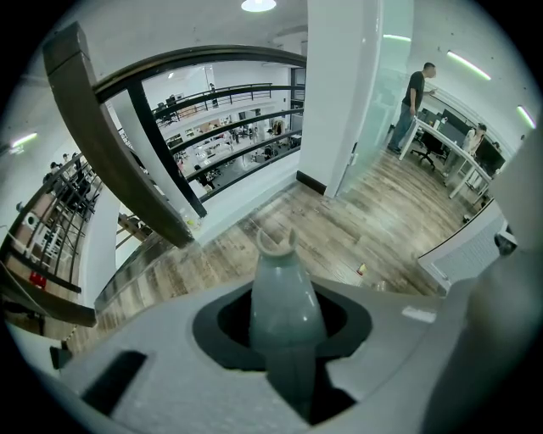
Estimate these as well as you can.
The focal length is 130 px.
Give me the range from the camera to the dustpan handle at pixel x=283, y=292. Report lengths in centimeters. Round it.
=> 7 centimetres
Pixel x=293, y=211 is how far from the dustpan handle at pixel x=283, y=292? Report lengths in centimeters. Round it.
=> 90 centimetres
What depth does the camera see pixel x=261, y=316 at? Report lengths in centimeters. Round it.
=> 7 centimetres
